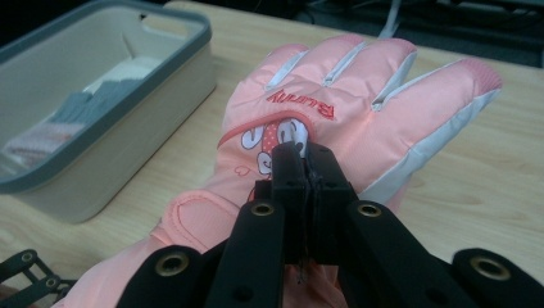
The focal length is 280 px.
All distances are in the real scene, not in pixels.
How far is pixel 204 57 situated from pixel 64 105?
18.2 centimetres

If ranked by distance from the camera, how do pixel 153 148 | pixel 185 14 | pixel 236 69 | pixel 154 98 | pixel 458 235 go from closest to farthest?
1. pixel 458 235
2. pixel 154 98
3. pixel 153 148
4. pixel 185 14
5. pixel 236 69

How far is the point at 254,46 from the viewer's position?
0.446 meters

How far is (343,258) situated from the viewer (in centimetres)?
7.6

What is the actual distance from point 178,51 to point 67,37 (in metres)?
0.189

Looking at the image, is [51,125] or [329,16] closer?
[51,125]

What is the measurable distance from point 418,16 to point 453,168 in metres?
1.764

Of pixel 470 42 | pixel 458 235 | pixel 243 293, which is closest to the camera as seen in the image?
pixel 243 293

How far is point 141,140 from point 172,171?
1.76 inches

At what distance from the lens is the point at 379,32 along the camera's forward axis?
5.027 ft

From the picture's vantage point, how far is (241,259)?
55 mm

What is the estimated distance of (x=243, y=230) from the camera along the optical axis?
6.4cm

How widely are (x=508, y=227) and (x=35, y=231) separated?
1.435 feet

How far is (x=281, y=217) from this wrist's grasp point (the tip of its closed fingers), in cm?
4.5

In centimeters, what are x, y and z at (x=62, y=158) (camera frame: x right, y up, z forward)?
(-16.1, -0.4, 21.3)

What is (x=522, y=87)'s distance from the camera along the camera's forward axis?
355 mm

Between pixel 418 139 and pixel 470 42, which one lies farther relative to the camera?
pixel 470 42

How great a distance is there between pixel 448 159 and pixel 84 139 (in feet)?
1.133

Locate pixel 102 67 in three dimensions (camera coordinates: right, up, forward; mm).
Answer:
(-251, 128, 410)

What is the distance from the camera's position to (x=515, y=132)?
311 millimetres

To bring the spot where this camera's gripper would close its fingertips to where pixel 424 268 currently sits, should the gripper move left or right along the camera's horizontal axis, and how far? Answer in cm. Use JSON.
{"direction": "right", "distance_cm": 2.0}

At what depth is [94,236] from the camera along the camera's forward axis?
0.852 ft

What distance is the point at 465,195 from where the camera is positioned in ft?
0.875

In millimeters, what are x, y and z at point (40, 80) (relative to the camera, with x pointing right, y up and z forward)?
(-288, 91, 345)

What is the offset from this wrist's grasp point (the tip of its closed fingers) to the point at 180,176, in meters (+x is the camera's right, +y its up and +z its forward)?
(-0.106, -0.018, 0.185)

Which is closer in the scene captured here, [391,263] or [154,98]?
[391,263]

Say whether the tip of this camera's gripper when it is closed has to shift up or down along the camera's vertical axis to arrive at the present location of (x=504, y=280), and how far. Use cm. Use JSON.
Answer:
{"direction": "down", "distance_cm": 1.6}
